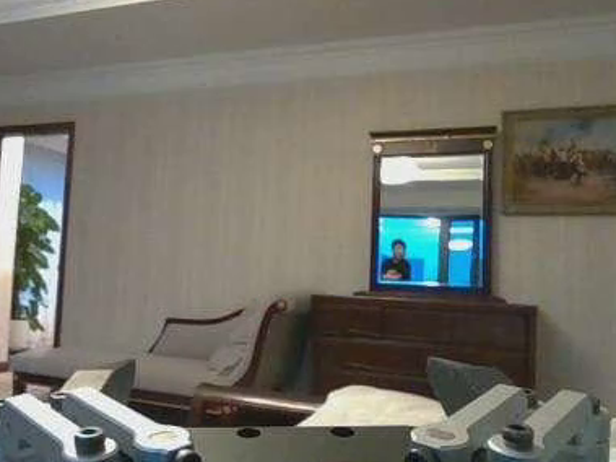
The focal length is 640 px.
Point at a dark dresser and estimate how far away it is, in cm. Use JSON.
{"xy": [369, 339], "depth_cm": 338.7}
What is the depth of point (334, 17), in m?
3.678
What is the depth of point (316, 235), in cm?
404.1
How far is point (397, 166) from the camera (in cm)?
385.2
